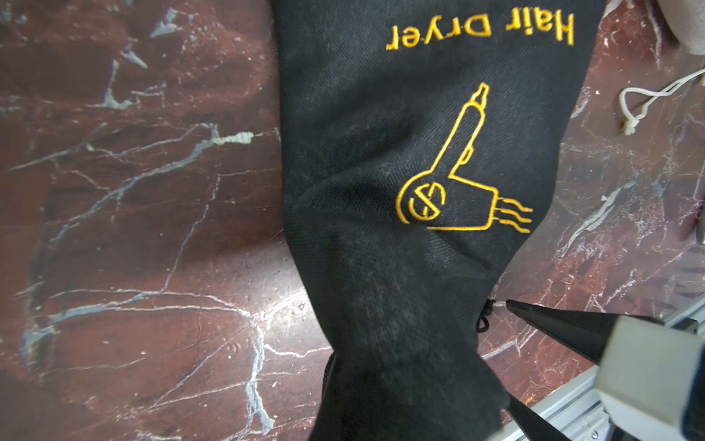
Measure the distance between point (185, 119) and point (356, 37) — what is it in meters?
0.10

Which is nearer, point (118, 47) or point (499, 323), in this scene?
point (118, 47)

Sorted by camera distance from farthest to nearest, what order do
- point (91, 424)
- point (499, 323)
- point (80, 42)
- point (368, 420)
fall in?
point (499, 323) → point (91, 424) → point (80, 42) → point (368, 420)

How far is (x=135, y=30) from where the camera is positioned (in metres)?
0.12

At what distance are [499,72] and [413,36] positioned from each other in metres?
0.05

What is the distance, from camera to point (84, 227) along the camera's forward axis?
123 mm

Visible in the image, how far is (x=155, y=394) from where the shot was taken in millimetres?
145

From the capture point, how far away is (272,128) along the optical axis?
145mm

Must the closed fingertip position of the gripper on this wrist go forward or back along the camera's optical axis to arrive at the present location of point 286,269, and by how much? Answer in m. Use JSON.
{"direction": "forward", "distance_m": 0.065}

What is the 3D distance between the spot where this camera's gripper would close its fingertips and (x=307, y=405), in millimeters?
119

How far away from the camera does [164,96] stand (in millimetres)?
126

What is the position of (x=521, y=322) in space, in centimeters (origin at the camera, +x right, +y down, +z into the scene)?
(16.9, 9.6, 24.6)

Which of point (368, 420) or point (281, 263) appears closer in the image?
point (368, 420)

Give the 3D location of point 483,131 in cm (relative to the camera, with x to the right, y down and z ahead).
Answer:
(6.6, -4.1, 12.3)

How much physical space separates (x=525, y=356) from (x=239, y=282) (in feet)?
0.94

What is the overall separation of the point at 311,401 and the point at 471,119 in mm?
202

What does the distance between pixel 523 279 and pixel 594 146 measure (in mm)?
142

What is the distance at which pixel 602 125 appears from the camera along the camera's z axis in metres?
0.24

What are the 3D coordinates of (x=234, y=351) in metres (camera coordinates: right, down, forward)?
(-0.075, 0.079, 0.157)

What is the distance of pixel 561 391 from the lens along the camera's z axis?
29.2 cm

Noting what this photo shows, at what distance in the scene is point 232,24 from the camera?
0.428 ft

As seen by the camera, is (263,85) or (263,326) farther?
(263,326)

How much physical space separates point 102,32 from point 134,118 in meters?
0.04

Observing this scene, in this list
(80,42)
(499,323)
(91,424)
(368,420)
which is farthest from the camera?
(499,323)

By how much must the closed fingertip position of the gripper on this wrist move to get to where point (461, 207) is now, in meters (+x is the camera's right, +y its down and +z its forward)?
(0.052, -0.056, 0.023)

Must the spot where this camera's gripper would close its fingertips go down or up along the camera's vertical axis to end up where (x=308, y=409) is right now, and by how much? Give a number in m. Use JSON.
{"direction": "down", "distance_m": 0.080}

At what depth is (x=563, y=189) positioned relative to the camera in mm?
238
